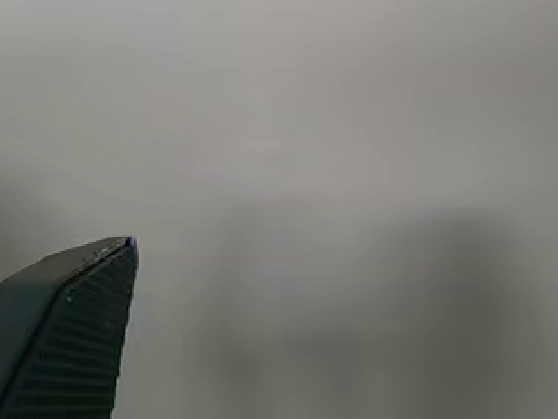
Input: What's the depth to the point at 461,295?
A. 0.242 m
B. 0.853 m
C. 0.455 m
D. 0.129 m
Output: D
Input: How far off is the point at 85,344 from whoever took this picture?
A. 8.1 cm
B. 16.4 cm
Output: A
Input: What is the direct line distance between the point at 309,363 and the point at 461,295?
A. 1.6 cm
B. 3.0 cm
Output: B
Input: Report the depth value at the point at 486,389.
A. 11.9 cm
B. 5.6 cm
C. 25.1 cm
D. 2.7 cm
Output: A
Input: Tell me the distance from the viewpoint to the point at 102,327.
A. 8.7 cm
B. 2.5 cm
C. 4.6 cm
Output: A
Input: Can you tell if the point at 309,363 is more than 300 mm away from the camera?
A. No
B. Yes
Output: A
